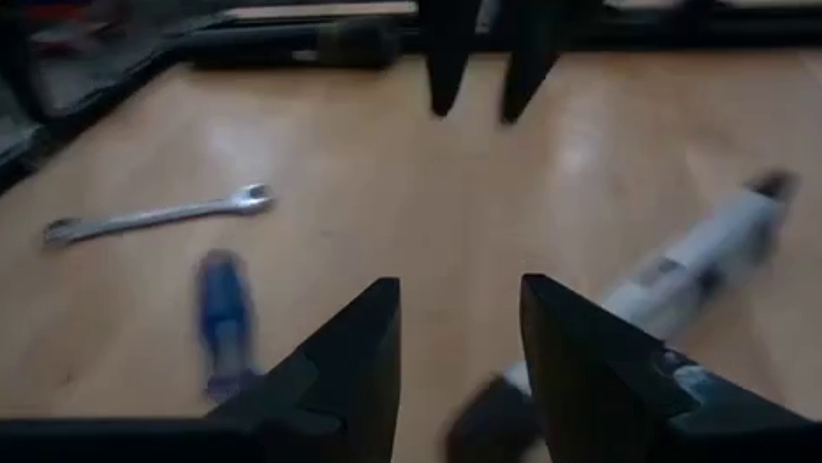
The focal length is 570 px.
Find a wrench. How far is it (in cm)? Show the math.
Location: (71, 231)
Edges: (44, 234), (271, 196)
Apparent size = √((271 − 44)² + (234 − 196)²) = 230 px
Real size ≈ 14.4 cm
Distance from the camera = focal length × real size ÷ apparent size = 570 × 14.4 ÷ 230 = 35.7 cm
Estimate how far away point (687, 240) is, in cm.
25.4
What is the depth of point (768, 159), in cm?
37.1
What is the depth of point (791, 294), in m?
0.273
